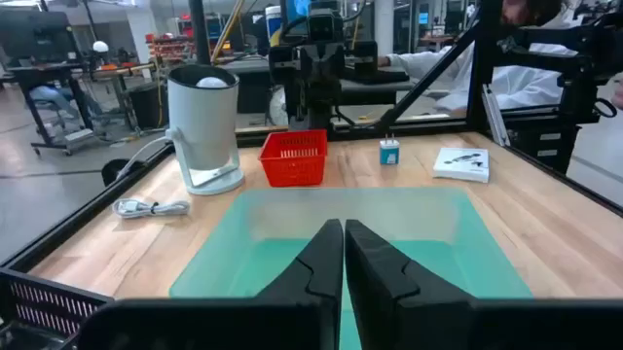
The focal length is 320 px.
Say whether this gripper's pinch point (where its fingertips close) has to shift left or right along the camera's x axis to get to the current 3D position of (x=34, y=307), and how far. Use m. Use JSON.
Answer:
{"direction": "left", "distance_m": 0.233}

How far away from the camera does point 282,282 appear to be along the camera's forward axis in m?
0.06

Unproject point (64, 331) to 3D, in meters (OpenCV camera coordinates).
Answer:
(-0.195, 0.119, 0.244)

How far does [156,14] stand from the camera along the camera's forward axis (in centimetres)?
316.5

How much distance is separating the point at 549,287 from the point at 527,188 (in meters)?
0.16

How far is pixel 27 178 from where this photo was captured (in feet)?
7.54

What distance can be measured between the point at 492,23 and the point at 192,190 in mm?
610

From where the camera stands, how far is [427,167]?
0.44m

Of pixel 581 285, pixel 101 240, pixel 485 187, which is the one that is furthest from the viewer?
pixel 485 187

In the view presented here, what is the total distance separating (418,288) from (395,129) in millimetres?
511

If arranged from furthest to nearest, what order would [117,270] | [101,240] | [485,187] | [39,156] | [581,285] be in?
[39,156] → [485,187] → [101,240] → [117,270] → [581,285]

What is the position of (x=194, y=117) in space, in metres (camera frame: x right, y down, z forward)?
(-0.154, -0.078, 0.402)

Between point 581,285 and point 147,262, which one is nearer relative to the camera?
point 581,285

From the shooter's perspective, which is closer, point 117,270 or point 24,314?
point 24,314

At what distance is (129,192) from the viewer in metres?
0.43

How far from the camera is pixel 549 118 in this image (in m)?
0.58

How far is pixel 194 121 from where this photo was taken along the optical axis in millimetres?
405

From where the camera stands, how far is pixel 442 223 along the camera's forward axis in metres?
0.33

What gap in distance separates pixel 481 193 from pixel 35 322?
0.45 metres

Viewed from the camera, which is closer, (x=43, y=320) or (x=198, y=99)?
(x=43, y=320)

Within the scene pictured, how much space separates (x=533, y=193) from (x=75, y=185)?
2619mm

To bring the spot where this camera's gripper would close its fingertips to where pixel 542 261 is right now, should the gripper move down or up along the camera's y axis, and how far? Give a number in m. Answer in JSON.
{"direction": "down", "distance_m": 0.053}

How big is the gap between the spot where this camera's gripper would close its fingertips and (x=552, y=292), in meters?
0.23

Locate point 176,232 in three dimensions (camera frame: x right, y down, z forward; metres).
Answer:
(-0.151, 0.060, 0.346)

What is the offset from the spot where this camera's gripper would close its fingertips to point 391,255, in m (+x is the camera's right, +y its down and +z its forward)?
(0.009, 0.000, -0.033)

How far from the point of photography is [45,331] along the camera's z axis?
0.817ft

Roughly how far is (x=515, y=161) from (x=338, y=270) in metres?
0.45
